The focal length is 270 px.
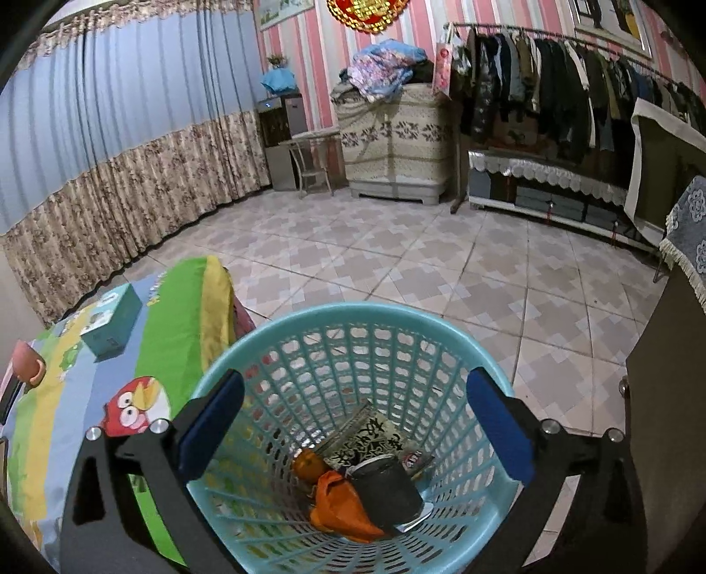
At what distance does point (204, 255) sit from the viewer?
1644 mm

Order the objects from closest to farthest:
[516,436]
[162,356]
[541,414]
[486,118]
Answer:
[516,436]
[162,356]
[541,414]
[486,118]

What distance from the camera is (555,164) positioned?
126.7 centimetres

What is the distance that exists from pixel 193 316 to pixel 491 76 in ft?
5.66

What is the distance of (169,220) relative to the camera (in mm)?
2050

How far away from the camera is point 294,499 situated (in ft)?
0.85

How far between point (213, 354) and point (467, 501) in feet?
0.98

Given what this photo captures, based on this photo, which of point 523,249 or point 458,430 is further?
point 523,249

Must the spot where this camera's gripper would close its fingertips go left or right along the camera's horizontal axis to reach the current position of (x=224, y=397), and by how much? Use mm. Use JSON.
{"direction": "left", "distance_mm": 49}

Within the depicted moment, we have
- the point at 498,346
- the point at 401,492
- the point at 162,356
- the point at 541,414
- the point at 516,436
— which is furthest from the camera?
the point at 498,346

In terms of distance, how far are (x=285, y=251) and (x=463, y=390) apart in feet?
4.62

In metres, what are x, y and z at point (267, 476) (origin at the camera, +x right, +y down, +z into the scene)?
(-0.095, 0.203, 0.234)

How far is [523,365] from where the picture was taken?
0.70 metres

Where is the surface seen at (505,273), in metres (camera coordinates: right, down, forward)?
(0.680, -0.074, 1.085)

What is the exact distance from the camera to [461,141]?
1.63 m

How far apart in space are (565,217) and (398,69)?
4.834 ft

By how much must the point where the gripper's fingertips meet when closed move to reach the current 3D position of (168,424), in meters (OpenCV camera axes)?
(-0.057, 0.004, -0.069)

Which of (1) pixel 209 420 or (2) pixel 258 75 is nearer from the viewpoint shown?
(1) pixel 209 420

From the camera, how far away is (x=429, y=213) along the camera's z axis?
1699 millimetres

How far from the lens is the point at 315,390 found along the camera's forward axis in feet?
0.98

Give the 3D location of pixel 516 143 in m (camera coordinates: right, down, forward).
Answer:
(1.194, -1.077, 1.526)

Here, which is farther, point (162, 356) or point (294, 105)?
point (294, 105)

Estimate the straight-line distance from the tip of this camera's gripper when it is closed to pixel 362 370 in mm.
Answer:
172

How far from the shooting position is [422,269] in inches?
46.88

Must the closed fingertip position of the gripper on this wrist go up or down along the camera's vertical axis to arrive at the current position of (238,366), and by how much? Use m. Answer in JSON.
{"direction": "down", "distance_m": 0.032}

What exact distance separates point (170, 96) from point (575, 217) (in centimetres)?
336.7

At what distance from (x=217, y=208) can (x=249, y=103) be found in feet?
3.96
